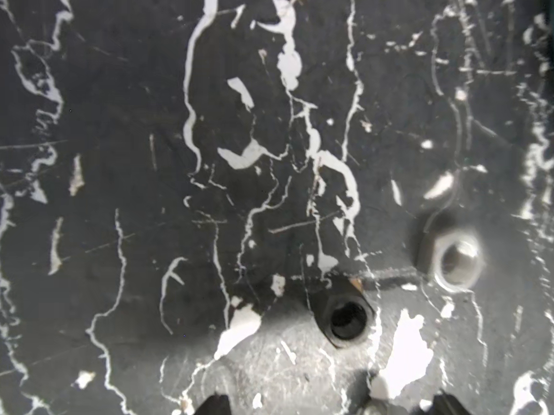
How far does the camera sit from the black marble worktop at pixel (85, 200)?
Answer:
12.0cm
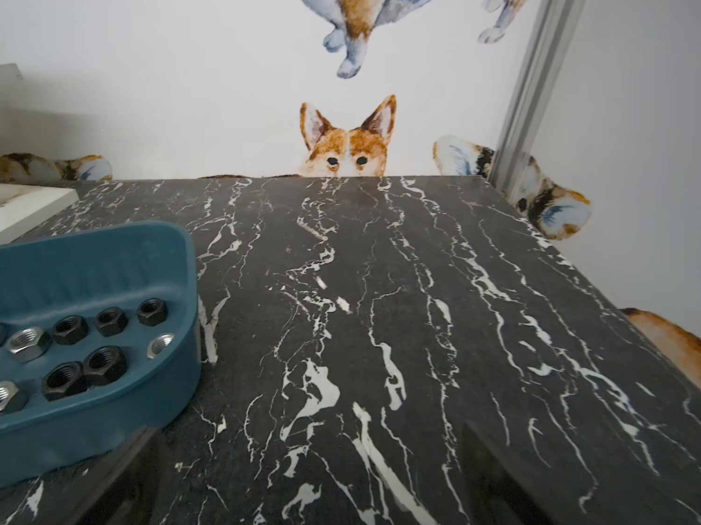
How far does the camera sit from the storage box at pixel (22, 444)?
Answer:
14.1cm
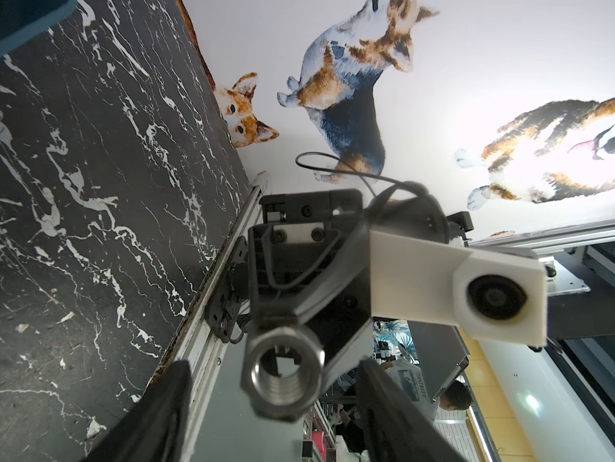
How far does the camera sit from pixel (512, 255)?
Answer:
16.0cm
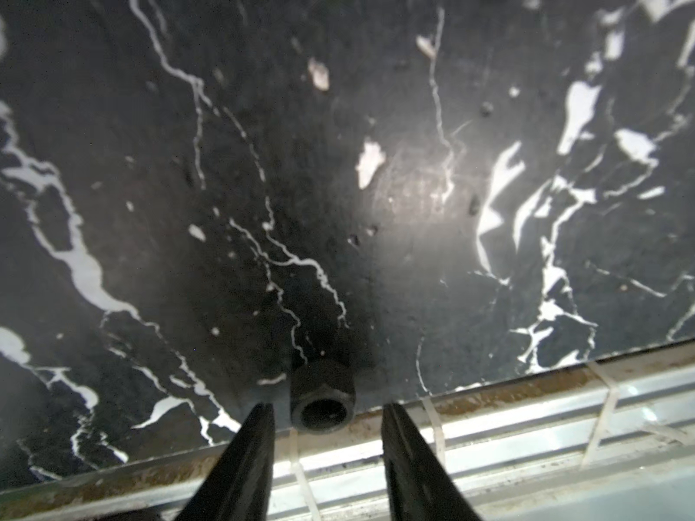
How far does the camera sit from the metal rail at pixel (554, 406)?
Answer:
13.0cm
